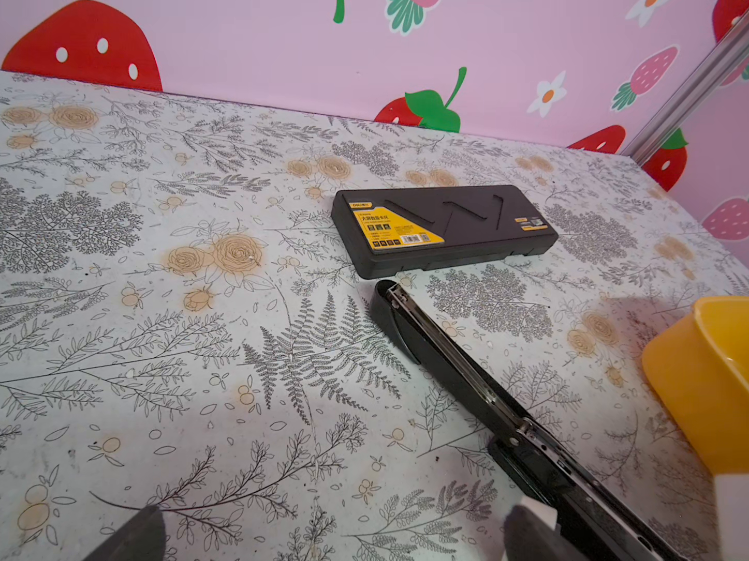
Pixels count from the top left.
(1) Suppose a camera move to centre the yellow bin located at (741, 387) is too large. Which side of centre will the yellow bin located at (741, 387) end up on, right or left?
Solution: left
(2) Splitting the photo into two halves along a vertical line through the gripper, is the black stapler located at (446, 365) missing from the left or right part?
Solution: left
